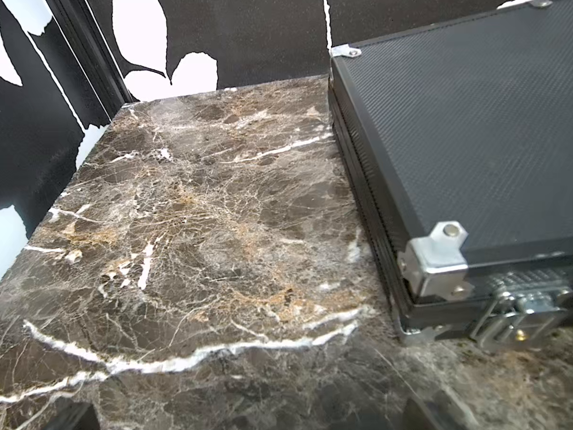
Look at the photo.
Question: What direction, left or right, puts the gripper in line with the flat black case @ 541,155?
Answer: right

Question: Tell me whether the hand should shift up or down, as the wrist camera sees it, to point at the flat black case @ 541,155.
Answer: up

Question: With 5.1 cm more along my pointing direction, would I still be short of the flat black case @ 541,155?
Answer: Yes.

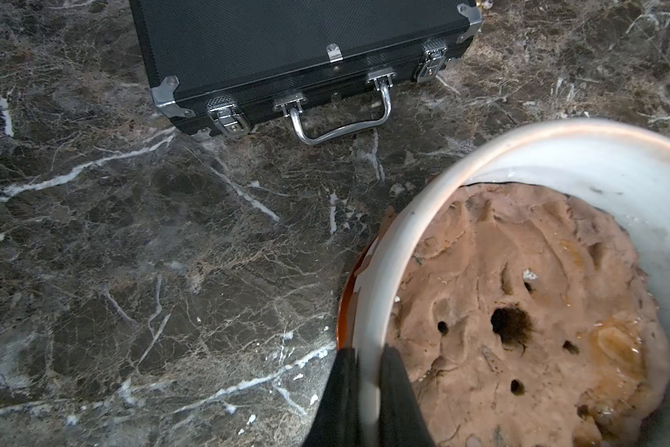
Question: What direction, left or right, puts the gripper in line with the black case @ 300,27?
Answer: left

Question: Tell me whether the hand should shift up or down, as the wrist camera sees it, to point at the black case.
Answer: up

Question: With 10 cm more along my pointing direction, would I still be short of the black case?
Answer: Yes.

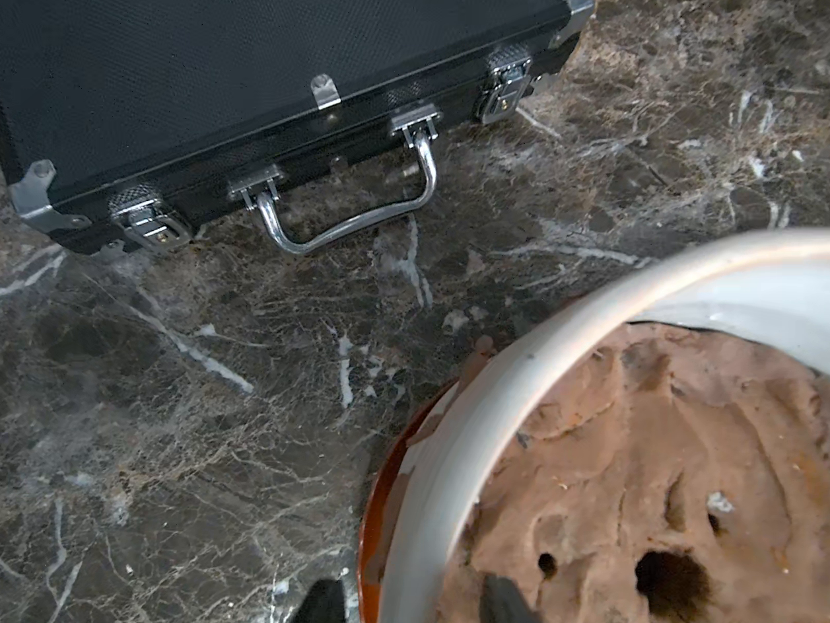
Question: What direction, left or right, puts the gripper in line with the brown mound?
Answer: right

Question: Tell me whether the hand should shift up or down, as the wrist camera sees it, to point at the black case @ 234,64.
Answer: up

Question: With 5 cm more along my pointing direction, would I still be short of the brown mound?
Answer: No.

